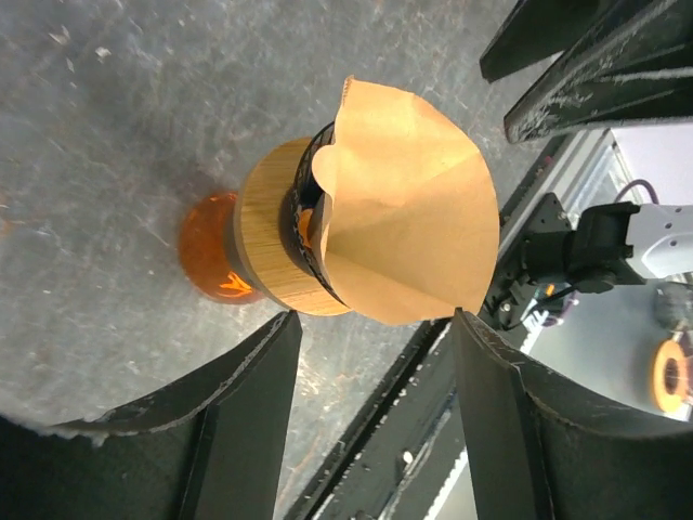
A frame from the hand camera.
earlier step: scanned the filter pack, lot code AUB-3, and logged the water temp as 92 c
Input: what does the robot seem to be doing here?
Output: setting up a pour-over coffee filter
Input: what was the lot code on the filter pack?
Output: the filter pack's lot code was AUB-3.
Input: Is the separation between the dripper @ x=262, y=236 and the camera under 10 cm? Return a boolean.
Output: False
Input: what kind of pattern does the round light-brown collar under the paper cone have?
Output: wood grain
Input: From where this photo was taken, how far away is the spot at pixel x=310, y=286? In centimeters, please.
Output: 25.4 cm
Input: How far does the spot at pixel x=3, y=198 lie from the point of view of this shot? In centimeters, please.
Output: 30.3 cm
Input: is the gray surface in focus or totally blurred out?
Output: mostly in focus
